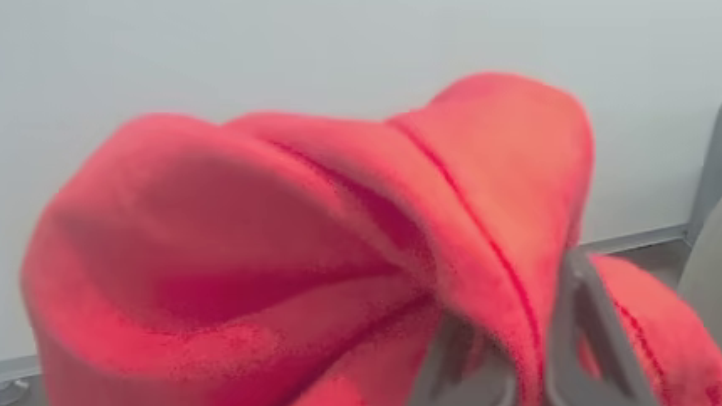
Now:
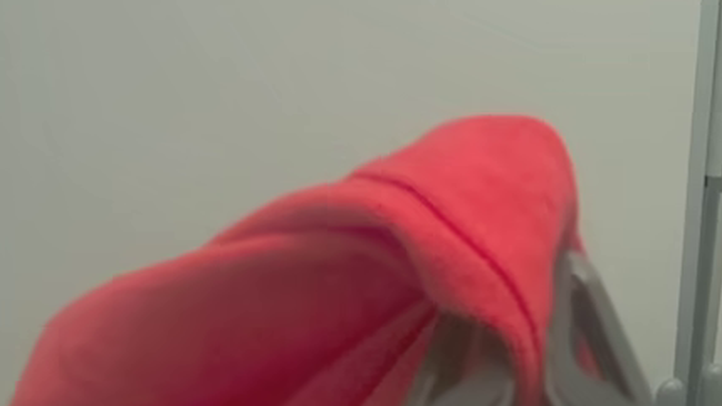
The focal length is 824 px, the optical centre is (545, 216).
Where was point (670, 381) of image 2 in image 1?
out of view
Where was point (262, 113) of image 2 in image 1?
out of view
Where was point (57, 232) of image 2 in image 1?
out of view
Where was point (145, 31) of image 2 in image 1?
out of view
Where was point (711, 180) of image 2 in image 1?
out of view
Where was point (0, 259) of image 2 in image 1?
out of view
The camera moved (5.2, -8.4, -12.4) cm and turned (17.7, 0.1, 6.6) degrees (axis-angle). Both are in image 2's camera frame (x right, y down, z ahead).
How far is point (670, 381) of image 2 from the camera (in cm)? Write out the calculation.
Same point in image 1: out of view, so can't triangulate
Depth by eye ≈ 101.2 cm
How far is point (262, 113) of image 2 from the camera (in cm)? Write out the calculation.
Same point in image 1: out of view, so can't triangulate
Depth by eye ≈ 67.5 cm
